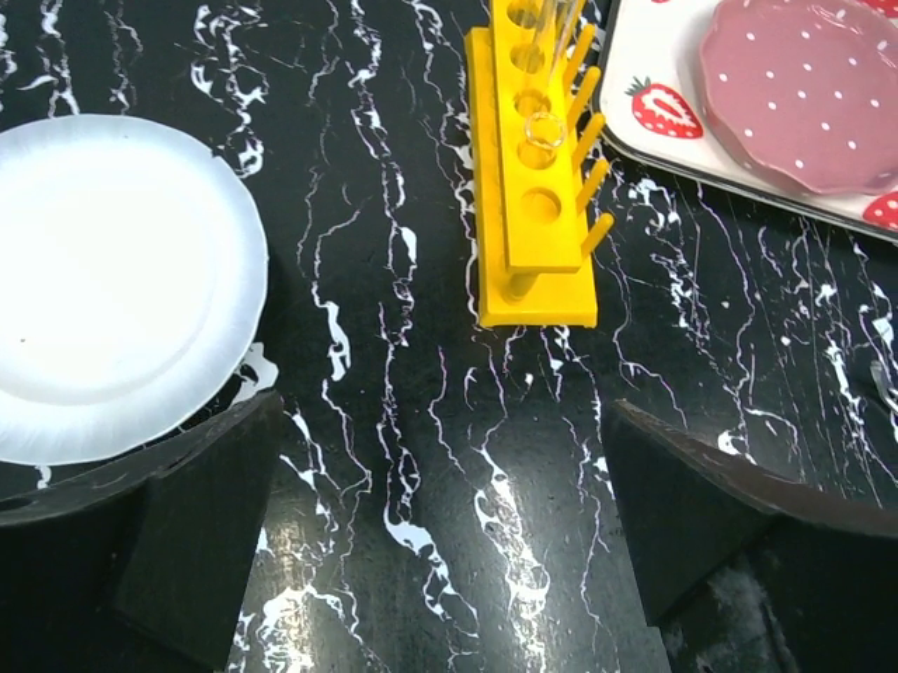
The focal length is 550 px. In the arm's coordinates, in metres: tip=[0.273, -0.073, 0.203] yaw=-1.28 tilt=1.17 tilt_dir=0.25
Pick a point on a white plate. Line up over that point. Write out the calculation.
White plate: pixel (114, 281)
Spot straight below the gripper: (413, 467)
Offset right in the picture ≈ -0.187 m
Offset up in the picture ≈ 0.106 m
Picture right, in the arm's axes = (cos(yaw), sin(yaw)) = (cos(-1.28), sin(-1.28)) = (0.287, -0.958)
Picture up, in the arm's axes = (-sin(yaw), cos(yaw)) = (0.958, 0.287)
Move = offset right × picture right + offset up × picture up = -0.187 × (0.287, -0.958) + 0.106 × (0.958, 0.287) = (0.048, 0.210) m
New position = tip + move = (0.273, -0.073) + (0.048, 0.210) = (0.321, 0.137) m
Distance to move = √(0.048² + 0.210²) = 0.215 m
Lined up before the move (within 0.02 m)? 0.215 ≥ 0.02, so no
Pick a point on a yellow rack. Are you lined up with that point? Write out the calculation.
Yellow rack: pixel (533, 184)
Spot straight below the gripper: (413, 467)
Offset right in the picture ≈ 0.055 m
Offset up in the picture ≈ 0.141 m
Picture right, in the arm's axes = (cos(yaw), sin(yaw)) = (cos(-1.28), sin(-1.28)) = (0.287, -0.958)
Picture up, in the arm's axes = (-sin(yaw), cos(yaw)) = (0.958, 0.287)
Move = offset right × picture right + offset up × picture up = 0.055 × (0.287, -0.958) + 0.141 × (0.958, 0.287) = (0.151, -0.012) m
New position = tip + move = (0.273, -0.073) + (0.151, -0.012) = (0.424, -0.085) m
Distance to move = √(0.151² + (-0.012)²) = 0.151 m
Lined up (within 0.02 m)? 0.151 ≥ 0.02, so no
